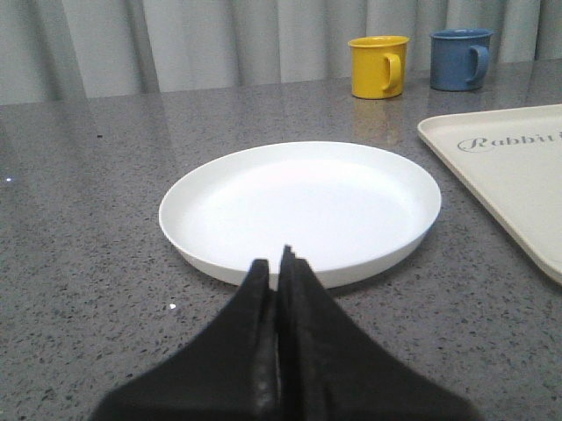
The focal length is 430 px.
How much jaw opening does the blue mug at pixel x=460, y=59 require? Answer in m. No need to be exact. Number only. 0.07
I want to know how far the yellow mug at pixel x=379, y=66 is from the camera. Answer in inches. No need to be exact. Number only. 21
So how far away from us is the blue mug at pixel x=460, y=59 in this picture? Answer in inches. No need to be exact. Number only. 21
